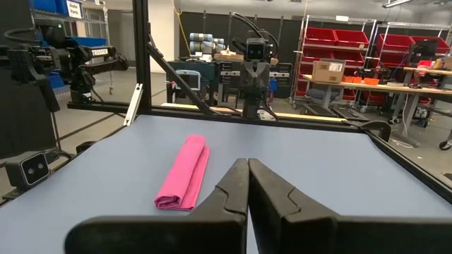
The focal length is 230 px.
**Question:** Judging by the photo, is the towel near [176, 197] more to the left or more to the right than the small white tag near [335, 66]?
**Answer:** Left.

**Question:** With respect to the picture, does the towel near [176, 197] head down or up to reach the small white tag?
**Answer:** Up.

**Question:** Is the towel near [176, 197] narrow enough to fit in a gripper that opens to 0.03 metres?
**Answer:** Nope.

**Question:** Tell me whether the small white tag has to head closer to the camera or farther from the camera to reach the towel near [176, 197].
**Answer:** Closer.

